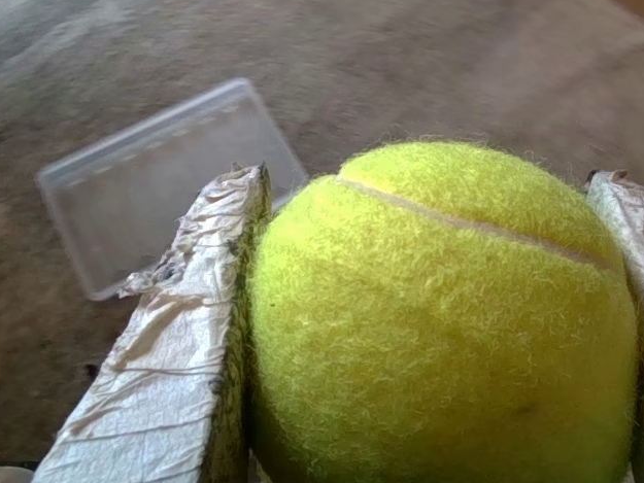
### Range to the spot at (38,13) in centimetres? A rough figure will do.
90

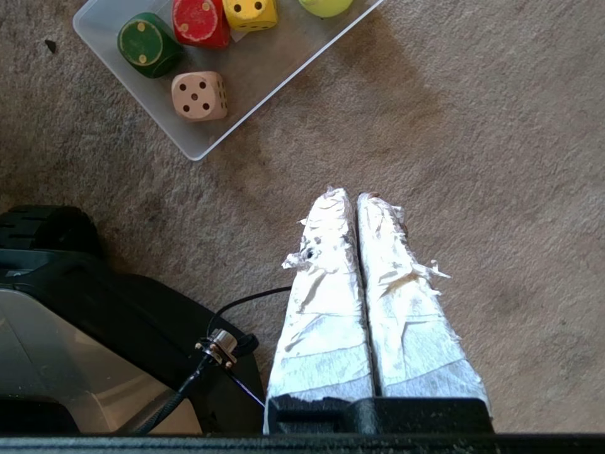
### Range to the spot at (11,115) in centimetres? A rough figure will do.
51

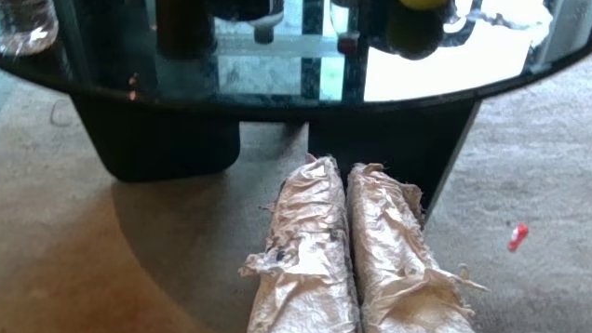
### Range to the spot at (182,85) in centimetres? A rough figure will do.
55

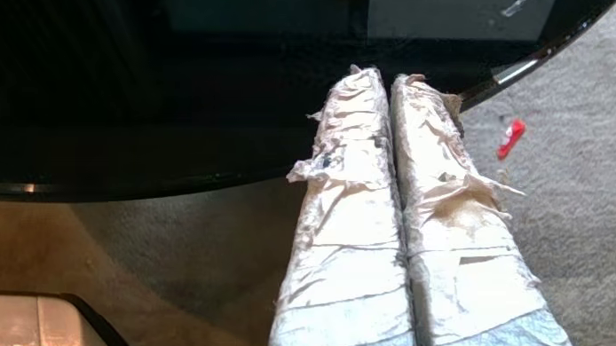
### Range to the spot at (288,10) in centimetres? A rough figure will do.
35

